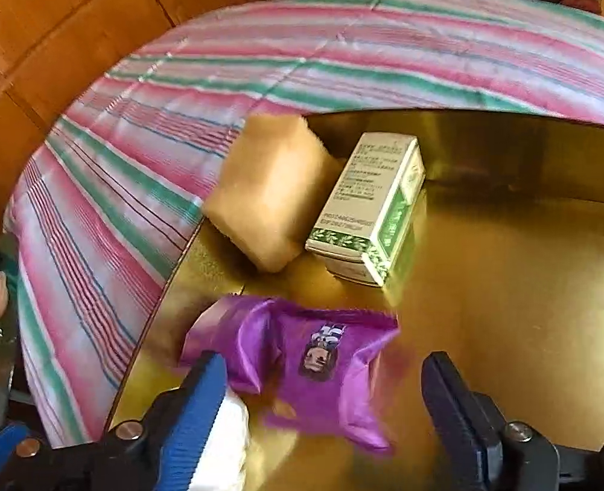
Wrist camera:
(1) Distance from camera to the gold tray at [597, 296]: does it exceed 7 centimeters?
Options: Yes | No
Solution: Yes
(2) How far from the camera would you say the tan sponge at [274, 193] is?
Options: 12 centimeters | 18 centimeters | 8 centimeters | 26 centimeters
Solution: 18 centimeters
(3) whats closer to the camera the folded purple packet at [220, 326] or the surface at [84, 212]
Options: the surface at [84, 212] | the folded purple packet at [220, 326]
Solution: the folded purple packet at [220, 326]
